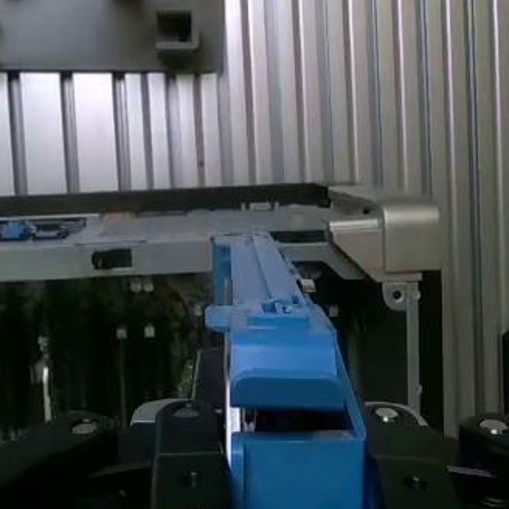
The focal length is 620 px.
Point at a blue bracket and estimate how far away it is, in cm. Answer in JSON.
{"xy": [298, 481], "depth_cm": 10.0}
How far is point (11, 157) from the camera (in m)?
0.465
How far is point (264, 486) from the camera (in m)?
0.100
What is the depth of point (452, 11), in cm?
48.7
